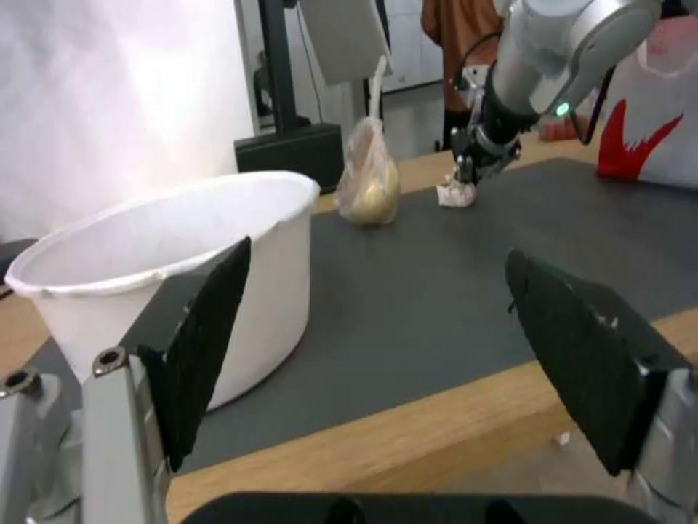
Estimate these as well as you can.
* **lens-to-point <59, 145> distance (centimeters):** 69
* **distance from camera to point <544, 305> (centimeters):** 11
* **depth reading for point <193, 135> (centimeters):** 74
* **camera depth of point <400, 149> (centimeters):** 314
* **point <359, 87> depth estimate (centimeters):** 291
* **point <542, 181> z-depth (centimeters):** 57
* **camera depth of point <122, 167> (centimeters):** 72
